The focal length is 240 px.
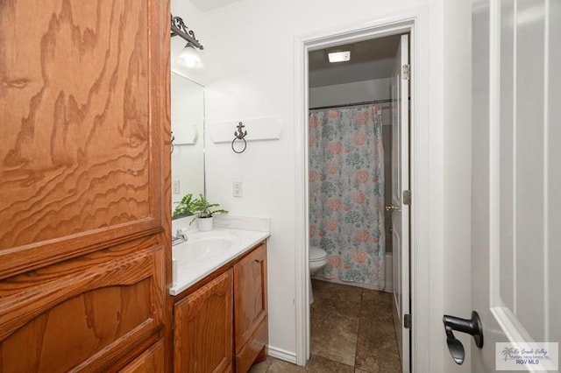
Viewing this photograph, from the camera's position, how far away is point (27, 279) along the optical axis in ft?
1.67

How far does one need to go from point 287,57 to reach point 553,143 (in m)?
1.50

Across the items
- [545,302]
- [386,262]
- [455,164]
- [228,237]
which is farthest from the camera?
[386,262]

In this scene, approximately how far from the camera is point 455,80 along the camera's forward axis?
1.19 meters

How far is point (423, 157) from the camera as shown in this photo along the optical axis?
4.23 feet

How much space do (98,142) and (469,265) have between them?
151cm

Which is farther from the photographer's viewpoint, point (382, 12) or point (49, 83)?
point (382, 12)

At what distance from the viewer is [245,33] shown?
5.48 ft

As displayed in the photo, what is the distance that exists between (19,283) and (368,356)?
1.87 metres

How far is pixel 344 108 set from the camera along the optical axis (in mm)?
2762

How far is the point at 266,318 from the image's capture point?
5.28 feet

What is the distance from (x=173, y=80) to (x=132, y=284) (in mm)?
1324

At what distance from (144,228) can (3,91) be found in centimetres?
44

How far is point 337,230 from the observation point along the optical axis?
281cm

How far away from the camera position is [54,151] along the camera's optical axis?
55cm

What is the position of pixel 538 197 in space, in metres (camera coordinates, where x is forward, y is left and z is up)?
(0.33, -0.36, -0.02)

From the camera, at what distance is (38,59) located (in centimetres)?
52

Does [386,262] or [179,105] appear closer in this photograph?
[179,105]

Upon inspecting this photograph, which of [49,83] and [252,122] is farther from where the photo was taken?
[252,122]

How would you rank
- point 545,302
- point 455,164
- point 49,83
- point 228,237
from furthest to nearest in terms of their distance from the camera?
1. point 228,237
2. point 455,164
3. point 49,83
4. point 545,302

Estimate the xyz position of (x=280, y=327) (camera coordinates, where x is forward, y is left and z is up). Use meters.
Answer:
(1.62, 0.00, -0.95)

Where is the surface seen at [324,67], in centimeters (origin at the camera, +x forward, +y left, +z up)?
(271, -50, 134)

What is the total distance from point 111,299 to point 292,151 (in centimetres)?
117
